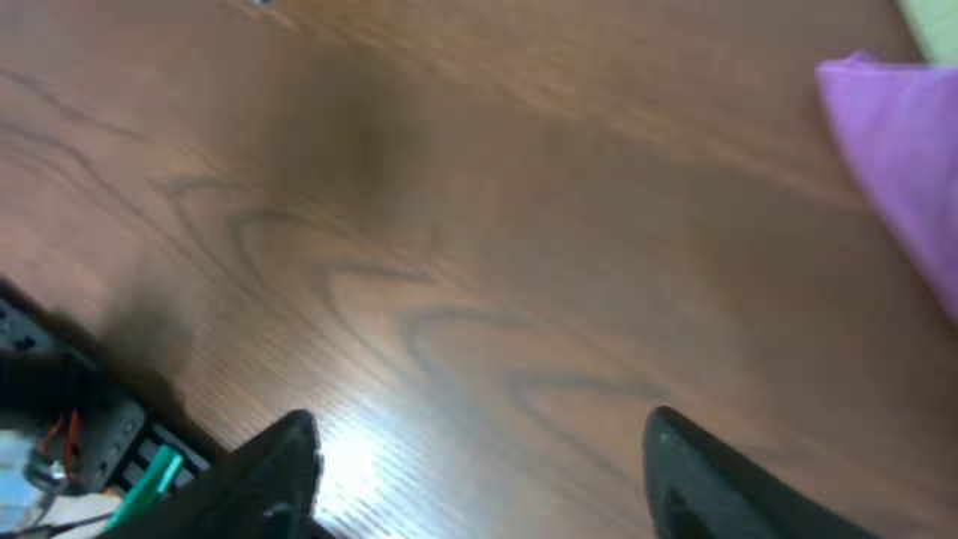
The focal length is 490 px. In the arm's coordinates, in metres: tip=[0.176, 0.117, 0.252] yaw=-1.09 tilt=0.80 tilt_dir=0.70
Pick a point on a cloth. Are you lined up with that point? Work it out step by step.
Cloth: at (889, 102)
Spot straight below the gripper: (558, 446)
Gap right in the image ≈ 0.246 m
Gap up in the image ≈ 0.230 m
Image right, in the arm's axes = (cos(yaw), sin(yaw)) = (cos(-1.09), sin(-1.09)) = (0.462, -0.887)
Image up, in the arm's axes = (-sin(yaw), cos(yaw)) = (0.887, 0.462)
Move = gap right · image right + gap up · image up = 0.246 · (0.462, -0.887) + 0.230 · (0.887, 0.462) = (0.318, -0.112) m
New position = tip + move = (0.176, 0.117) + (0.318, -0.112) = (0.494, 0.005) m
Distance to move = √(0.318² + (-0.112)²) = 0.337 m
Lined up (within 0.02 m)? 0.337 ≥ 0.02, so no
